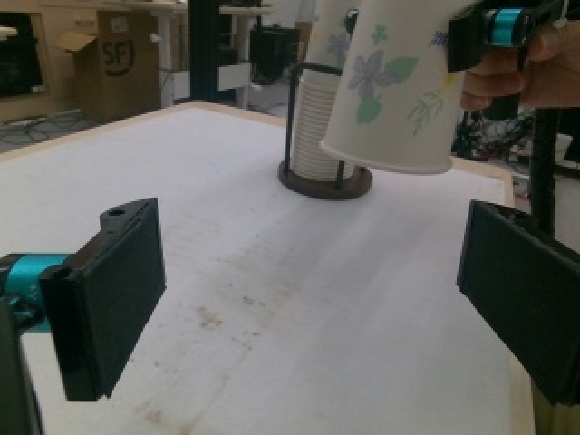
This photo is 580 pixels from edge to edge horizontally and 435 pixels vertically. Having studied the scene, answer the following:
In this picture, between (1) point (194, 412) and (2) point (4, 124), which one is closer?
(1) point (194, 412)

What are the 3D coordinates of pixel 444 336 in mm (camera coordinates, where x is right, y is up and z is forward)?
(101, -77, 259)

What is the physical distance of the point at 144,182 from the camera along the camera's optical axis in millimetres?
411

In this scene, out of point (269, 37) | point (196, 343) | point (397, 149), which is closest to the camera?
point (397, 149)

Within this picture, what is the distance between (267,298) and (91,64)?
2678 millimetres

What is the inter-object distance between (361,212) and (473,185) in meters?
0.189

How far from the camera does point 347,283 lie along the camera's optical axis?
29.7 centimetres

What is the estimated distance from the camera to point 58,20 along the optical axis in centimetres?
248.6

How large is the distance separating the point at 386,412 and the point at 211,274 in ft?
0.488

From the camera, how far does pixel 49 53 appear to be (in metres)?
2.503

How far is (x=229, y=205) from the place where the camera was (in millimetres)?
384

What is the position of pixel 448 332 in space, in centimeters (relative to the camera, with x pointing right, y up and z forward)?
(10.4, -7.6, 26.2)

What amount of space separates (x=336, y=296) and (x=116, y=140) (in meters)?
0.384

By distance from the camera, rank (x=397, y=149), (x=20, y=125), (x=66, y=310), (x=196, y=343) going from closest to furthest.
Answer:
(x=66, y=310)
(x=397, y=149)
(x=196, y=343)
(x=20, y=125)

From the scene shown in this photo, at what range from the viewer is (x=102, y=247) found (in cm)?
7.4

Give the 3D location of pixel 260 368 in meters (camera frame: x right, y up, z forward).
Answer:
(-0.017, -0.085, 0.221)

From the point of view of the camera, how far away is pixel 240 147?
1.746 ft

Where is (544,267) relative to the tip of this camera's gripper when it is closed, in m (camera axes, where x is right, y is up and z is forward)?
(0.043, -0.002, -0.038)

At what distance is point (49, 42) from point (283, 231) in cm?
288.0

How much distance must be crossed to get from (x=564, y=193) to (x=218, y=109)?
2315mm

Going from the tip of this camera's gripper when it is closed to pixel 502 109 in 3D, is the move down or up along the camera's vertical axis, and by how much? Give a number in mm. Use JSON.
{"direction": "up", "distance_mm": 83}

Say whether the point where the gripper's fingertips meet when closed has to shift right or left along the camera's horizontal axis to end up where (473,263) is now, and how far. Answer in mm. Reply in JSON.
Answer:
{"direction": "right", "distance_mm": 40}

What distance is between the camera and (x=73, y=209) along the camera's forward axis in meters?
0.348

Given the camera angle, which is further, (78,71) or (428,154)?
(78,71)

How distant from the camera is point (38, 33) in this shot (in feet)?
7.961

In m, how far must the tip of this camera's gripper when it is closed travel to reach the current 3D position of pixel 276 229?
0.241

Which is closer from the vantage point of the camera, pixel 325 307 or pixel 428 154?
pixel 428 154
